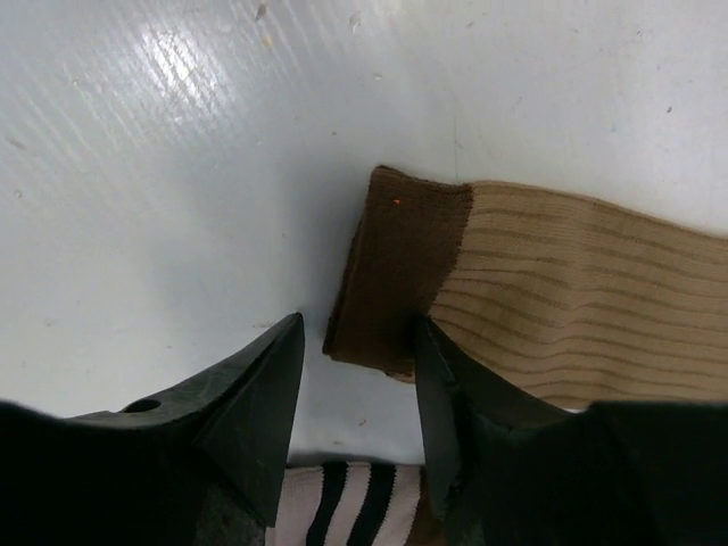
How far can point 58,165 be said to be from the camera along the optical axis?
0.125 meters

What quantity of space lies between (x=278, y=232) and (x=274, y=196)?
11mm

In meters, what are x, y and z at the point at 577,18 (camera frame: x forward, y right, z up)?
(0.119, 0.055, 0.068)

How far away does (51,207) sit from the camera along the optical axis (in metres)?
0.129

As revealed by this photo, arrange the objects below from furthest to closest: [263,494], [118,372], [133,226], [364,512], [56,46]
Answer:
[364,512]
[118,372]
[133,226]
[56,46]
[263,494]

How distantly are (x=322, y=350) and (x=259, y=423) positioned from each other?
67mm

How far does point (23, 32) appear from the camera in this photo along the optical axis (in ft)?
0.365

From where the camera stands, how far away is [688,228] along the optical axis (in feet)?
0.484

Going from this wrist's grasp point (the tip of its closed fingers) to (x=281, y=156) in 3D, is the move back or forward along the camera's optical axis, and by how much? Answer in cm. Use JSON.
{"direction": "back", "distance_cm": 2.1}

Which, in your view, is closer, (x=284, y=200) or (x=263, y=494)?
(x=263, y=494)

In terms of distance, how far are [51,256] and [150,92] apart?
6.0cm

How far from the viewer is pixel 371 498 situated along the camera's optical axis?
0.614 feet

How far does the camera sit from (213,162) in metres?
0.128

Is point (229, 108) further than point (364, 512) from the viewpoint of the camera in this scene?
No

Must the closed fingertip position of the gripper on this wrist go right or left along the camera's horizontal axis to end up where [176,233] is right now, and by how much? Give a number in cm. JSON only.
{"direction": "left", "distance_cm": 5.4}

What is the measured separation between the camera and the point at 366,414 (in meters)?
0.171

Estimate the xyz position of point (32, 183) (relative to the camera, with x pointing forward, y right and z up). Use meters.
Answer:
(0.126, -0.097, 0.025)

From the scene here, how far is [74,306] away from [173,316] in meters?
0.031

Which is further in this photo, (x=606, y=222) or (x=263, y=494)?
(x=606, y=222)

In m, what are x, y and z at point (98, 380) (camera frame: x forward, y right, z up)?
(0.155, -0.096, -0.038)

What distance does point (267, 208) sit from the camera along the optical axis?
0.135 meters

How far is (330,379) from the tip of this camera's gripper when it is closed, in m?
0.027

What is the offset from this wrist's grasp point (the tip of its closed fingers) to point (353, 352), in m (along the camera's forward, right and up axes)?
(0.005, -0.002, -0.009)

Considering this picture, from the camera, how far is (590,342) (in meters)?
0.162

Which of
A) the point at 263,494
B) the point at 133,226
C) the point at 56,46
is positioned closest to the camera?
the point at 263,494

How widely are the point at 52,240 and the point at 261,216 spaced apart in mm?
63

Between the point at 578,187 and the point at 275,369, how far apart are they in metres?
0.106
